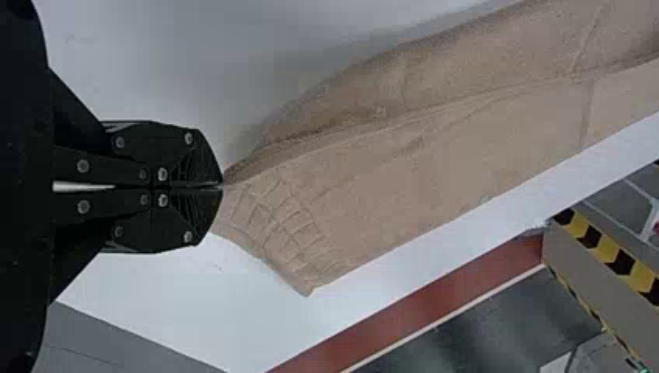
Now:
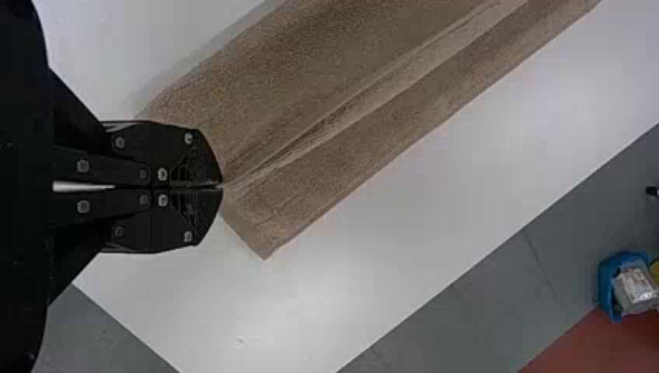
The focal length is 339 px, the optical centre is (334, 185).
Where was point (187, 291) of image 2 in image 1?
[208, 324]
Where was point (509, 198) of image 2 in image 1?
[448, 255]
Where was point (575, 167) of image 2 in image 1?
[502, 234]
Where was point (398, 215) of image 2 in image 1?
[367, 272]
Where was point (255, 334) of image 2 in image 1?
[254, 339]
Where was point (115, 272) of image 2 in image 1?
[156, 321]
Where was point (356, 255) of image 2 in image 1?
[332, 295]
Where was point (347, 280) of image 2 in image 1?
[322, 307]
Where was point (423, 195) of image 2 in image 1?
[388, 260]
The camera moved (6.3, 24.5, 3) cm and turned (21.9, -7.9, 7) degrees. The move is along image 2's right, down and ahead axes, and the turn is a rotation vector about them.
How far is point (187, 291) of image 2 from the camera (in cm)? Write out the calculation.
Same point in image 1: (208, 324)
Lens distortion: small
Without the rotation = (208, 324) rotated by (-21.9, 7.9, -7) degrees = (262, 520)
Shift in y = 520 − 291 = 229 px
Pixels from centre = 520 − 185 = 335 px
Depth = (focal length × move down − pixels from centre × move ahead) ÷ shift = (339 × 24.5 − 335 × 3) ÷ 229 = (8305.5 − 1005) ÷ 229 = 7300.5 ÷ 229 = 31.9 cm
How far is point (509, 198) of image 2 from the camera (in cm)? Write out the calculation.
Same point in image 1: (448, 255)
Lens distortion: small
Without the rotation = (448, 255) rotated by (-21.9, 7.9, -7) degrees = (548, 398)
Shift in y = 398 − 198 = 200 px
Pixels from centre = 398 − 185 = 213 px
Depth = (focal length × move down − pixels from centre × move ahead) ÷ shift = (339 × 24.5 − 213 × 3) ÷ 200 = (8305.5 − 639) ÷ 200 = 7666.5 ÷ 200 = 38.3 cm
